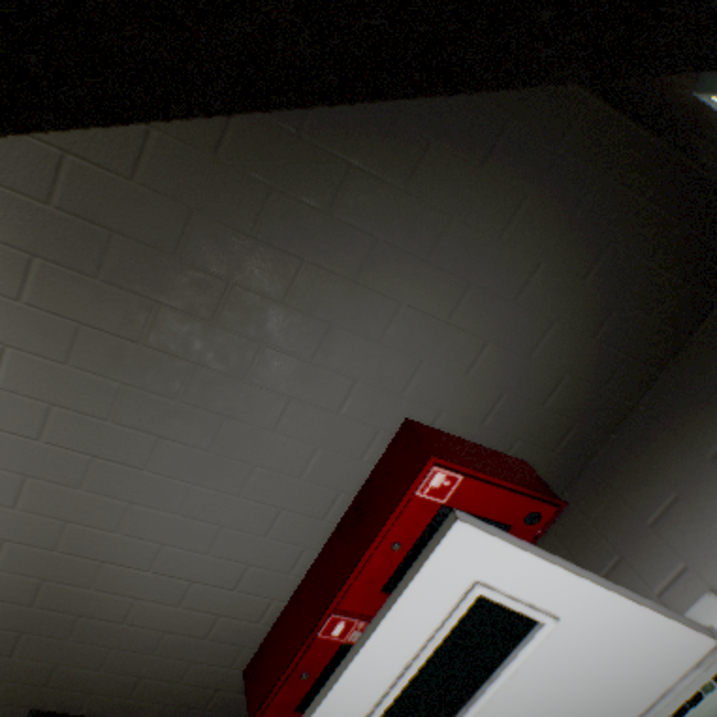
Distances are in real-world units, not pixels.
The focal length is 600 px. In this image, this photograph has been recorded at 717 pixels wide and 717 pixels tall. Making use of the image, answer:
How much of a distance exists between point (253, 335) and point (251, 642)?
162 cm

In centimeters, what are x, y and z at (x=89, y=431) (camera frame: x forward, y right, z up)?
(209, -99, -27)

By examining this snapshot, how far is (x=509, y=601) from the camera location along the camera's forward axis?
6.53 ft

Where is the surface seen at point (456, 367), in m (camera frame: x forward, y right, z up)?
(2.40, 0.36, -0.04)

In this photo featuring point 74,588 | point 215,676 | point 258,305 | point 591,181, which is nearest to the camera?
point 258,305

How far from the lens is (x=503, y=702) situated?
2161mm

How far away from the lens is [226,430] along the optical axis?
2.24 meters

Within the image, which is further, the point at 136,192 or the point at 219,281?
the point at 219,281

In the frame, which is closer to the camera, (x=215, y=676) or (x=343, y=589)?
(x=343, y=589)

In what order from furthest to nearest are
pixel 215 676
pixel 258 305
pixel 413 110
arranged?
pixel 215 676, pixel 258 305, pixel 413 110

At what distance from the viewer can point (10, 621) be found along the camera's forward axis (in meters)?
2.37

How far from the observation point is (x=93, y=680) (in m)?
2.65

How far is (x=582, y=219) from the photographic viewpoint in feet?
7.43

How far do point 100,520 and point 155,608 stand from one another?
1.85 ft

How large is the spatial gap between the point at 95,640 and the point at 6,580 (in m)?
0.52

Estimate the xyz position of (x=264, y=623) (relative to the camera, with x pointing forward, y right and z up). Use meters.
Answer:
(2.77, -0.46, -1.26)

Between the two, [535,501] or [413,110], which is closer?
[413,110]

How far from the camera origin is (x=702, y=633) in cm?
208

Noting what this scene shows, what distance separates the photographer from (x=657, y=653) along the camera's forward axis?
210cm

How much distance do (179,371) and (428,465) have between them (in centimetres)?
96

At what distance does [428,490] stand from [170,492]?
1002 millimetres

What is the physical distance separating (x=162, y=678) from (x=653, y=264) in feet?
9.21

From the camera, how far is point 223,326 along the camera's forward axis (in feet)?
6.75
